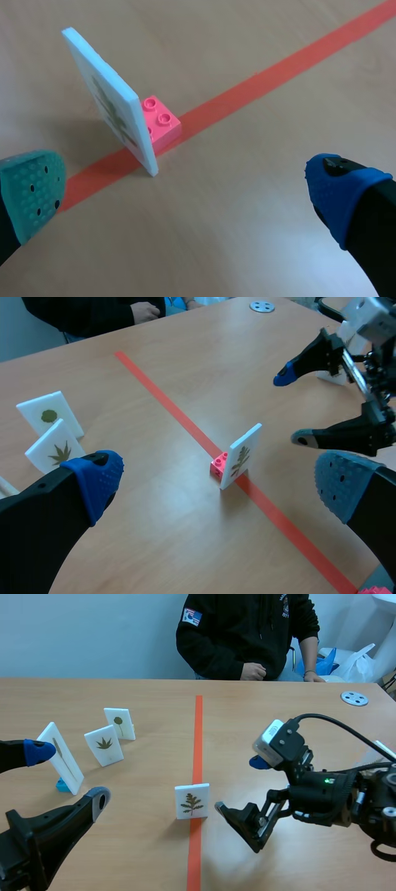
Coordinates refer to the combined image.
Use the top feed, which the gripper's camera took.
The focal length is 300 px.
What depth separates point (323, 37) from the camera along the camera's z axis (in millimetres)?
278

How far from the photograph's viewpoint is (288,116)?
0.791ft

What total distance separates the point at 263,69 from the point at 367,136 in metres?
0.10

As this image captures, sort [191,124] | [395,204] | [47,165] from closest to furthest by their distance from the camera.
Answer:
1. [395,204]
2. [47,165]
3. [191,124]

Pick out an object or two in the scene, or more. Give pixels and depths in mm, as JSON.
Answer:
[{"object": "pink brick", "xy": [160, 121], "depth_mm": 210}]

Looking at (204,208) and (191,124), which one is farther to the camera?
(191,124)

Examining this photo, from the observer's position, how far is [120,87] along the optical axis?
0.13 meters

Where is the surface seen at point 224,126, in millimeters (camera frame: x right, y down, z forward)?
(21, -18, 236)

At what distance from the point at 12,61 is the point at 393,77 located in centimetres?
33.4

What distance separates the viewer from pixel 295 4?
294 mm

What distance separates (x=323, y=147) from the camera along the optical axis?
23.0cm

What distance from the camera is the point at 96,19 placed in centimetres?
27.7

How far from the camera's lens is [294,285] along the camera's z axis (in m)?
0.19

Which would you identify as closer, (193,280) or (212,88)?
(193,280)

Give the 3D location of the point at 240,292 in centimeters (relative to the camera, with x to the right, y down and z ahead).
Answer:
(2.8, 9.3, 18.7)

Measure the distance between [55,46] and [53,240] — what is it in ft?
0.54

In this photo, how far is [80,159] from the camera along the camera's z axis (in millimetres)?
221

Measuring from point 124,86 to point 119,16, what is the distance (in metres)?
0.18
